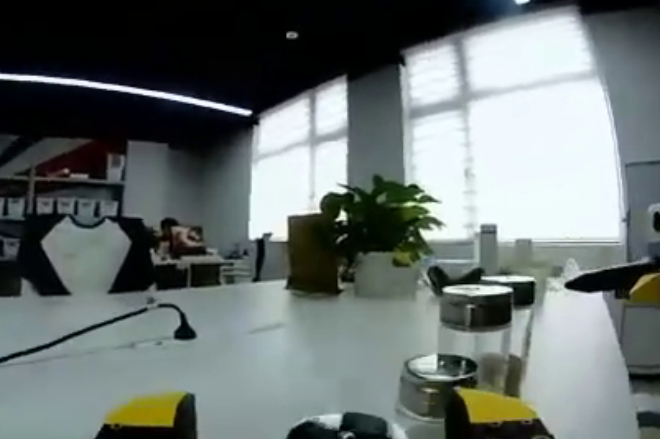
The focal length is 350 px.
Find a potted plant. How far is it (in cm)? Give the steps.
Location: (381, 222)
Endpoints: (338, 254), (436, 220)
Size in pixels = √((436 − 338)² + (254 − 220)²) = 104 px
Physical size ≈ 31.9 cm
Distance = focal length × physical size / size in pixels = 350 × 31.9 / 104 = 107.4 cm
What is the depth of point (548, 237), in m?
2.04
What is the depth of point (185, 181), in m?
5.27
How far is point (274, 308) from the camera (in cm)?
83.1
